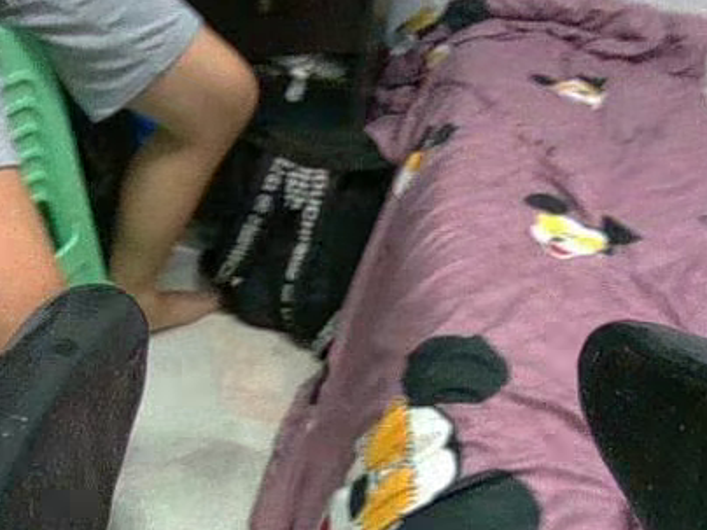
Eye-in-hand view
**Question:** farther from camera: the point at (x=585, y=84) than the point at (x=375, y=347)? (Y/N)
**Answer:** Y

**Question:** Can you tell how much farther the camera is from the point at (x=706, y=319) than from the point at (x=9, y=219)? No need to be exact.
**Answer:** 14 cm

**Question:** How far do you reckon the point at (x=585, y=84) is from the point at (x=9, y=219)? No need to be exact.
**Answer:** 92 cm

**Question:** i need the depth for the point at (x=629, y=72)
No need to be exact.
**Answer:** 123 cm

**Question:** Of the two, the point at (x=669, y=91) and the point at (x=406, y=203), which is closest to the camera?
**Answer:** the point at (x=406, y=203)

